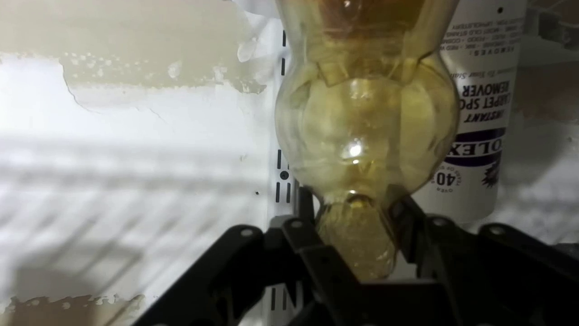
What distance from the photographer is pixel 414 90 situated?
0.444 feet

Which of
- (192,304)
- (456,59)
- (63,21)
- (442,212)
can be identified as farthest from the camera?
(63,21)

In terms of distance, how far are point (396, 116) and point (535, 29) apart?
0.953 feet

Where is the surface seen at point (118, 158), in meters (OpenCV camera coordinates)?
(-0.161, -0.006, 0.308)

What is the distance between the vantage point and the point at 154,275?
0.970ft

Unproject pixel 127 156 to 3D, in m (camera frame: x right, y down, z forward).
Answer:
(-0.153, -0.008, 0.310)

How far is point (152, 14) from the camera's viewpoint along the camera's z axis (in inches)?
13.12

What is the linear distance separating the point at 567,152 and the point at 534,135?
4.9 cm

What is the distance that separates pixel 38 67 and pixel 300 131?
0.974 ft

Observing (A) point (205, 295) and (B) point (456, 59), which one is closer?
(A) point (205, 295)

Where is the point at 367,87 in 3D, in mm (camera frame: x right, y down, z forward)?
(31, -32, 134)

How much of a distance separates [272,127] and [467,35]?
0.611ft

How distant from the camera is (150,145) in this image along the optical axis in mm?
315

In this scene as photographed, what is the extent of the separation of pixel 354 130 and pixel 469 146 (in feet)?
0.495

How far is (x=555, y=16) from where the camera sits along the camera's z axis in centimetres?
33.2

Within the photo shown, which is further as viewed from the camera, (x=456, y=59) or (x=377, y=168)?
(x=456, y=59)

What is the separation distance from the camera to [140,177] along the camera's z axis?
1.013 feet

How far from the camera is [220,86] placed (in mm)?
336

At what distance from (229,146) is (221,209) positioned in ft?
0.205

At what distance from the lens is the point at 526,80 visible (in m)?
0.409

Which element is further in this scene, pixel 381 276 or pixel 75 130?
pixel 75 130

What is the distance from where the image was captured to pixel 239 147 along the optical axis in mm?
329

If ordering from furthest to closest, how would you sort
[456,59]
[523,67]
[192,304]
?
1. [523,67]
2. [456,59]
3. [192,304]
